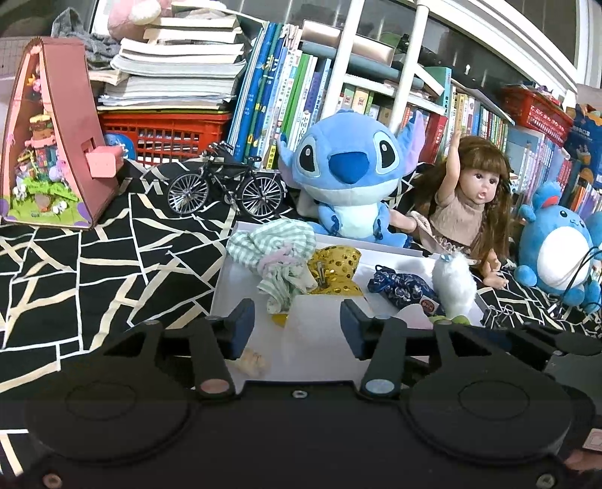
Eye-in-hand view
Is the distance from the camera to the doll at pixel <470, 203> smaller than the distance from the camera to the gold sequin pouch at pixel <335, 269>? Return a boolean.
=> False
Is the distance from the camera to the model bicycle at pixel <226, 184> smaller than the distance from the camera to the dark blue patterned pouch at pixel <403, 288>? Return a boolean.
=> False
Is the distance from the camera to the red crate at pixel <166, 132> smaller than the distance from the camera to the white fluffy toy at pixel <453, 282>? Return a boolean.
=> False
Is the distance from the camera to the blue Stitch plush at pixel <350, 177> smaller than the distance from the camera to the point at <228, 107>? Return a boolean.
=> True
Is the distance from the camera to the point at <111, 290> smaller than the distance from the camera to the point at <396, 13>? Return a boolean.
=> True
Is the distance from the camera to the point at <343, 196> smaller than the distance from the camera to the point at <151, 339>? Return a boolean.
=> False
